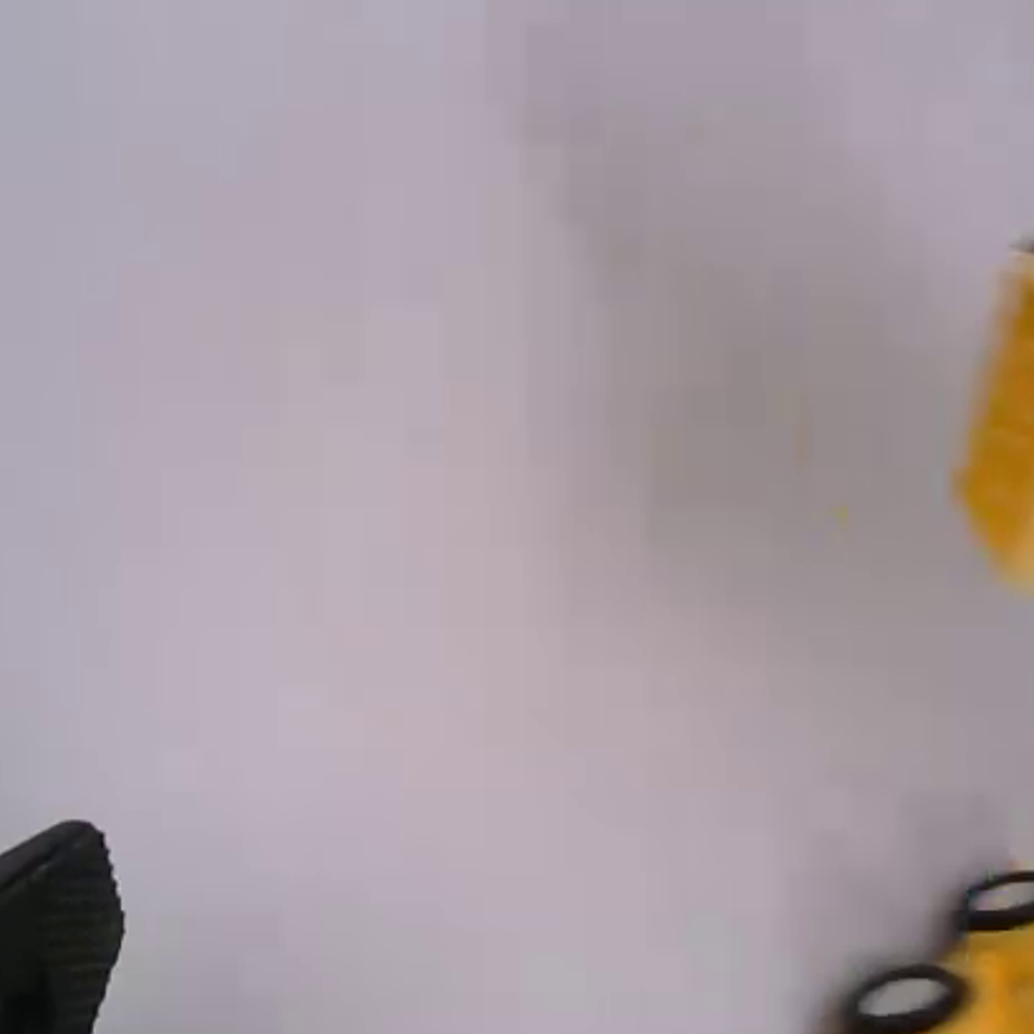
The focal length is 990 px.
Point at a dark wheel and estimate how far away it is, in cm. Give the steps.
Location: (909, 999)
Opposite edges: (842, 1018), (966, 987)
Size in the image = sqrt((966 - 842)^2 + (1018 - 987)^2) = 128 px
Physical size: about 2.8 cm
Depth = focal length * physical size / size in the image = 990 * 2.8 / 128 = 21.7 cm
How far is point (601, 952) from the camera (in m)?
0.195
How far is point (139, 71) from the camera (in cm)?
19.8
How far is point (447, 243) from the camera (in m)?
0.227
